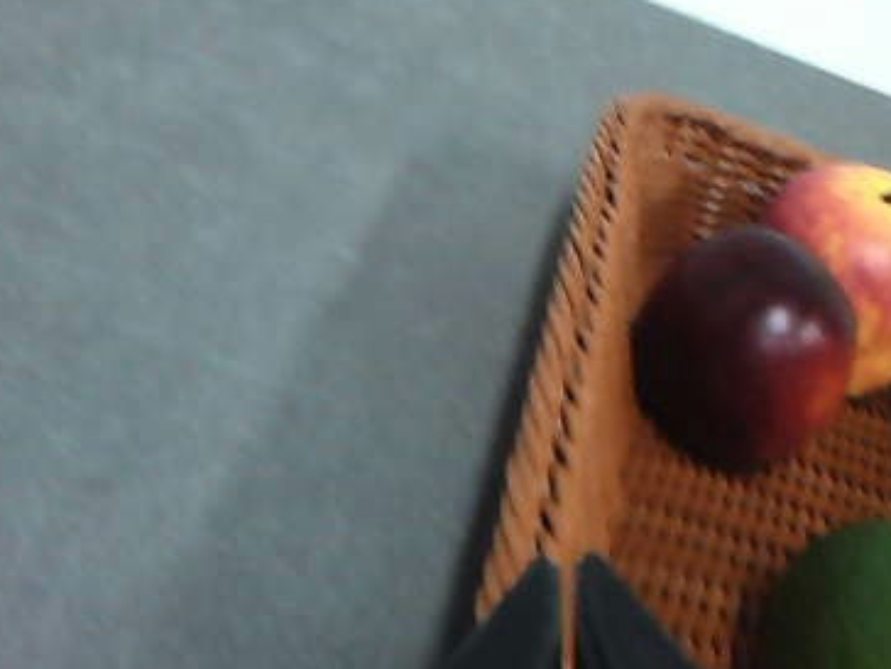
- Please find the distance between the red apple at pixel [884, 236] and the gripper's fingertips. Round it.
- roughly 0.24m
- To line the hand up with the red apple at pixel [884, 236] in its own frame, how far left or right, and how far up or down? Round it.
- 0.09m right / 0.02m down
